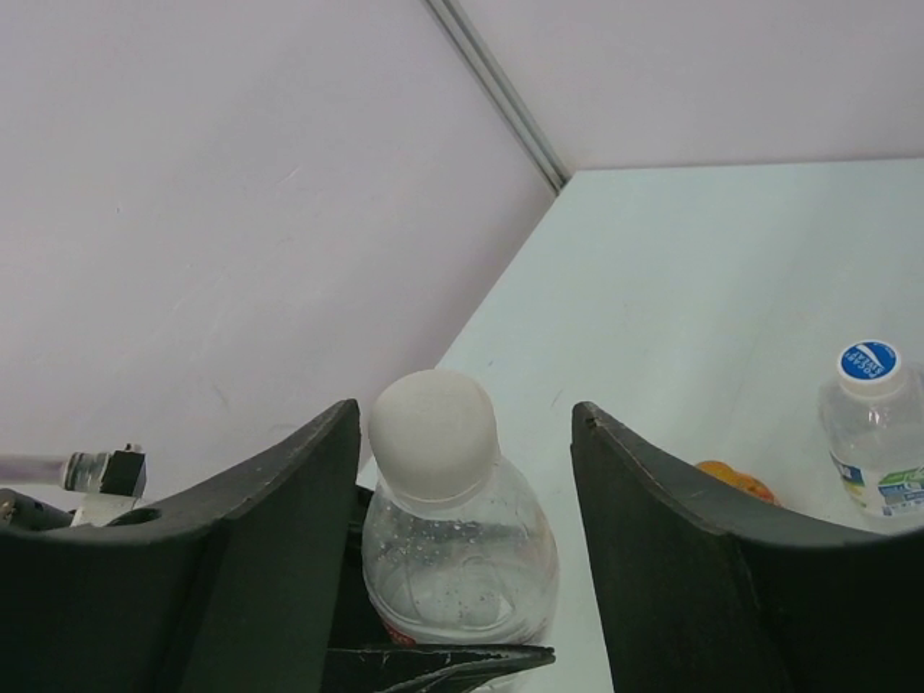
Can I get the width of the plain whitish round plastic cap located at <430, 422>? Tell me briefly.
Probably around 0.031 meters.
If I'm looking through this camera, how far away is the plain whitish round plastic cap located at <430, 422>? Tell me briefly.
0.137 meters or so.
